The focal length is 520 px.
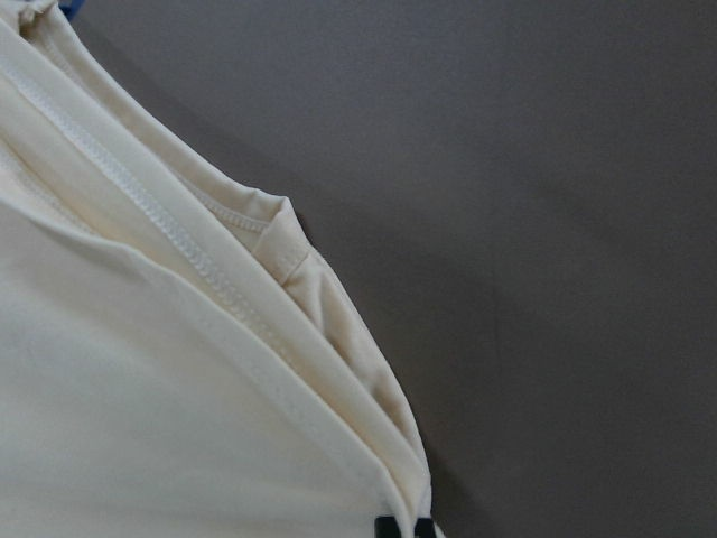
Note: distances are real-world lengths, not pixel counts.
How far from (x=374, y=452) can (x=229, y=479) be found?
0.055m

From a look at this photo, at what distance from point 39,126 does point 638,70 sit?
0.751 ft

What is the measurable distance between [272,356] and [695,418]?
142mm

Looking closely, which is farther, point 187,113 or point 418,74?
point 187,113

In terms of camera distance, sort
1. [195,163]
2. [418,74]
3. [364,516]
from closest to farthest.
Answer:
[364,516] < [418,74] < [195,163]

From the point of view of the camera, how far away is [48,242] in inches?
8.06

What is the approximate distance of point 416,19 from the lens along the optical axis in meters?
0.196

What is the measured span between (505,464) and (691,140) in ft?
0.416

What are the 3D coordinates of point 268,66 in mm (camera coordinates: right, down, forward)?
(-37, -81, 210)

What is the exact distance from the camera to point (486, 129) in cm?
18.8

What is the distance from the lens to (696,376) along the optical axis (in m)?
0.169

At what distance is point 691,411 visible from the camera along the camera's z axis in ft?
0.555

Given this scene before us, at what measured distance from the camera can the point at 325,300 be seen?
0.196 meters

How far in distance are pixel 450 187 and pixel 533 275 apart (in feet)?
0.142

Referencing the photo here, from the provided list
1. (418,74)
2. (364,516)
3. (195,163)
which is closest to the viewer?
(364,516)

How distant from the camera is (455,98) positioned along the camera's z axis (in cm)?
19.1

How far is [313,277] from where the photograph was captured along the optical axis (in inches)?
7.80

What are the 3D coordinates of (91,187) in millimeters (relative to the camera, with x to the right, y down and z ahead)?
(-106, -31, 205)

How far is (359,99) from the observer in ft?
0.658

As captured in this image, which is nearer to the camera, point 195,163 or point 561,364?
point 561,364

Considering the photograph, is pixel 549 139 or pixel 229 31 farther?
pixel 229 31

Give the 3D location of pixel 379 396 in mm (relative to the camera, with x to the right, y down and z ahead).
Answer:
(7, 47, 188)

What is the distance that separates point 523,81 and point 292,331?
12.2 cm
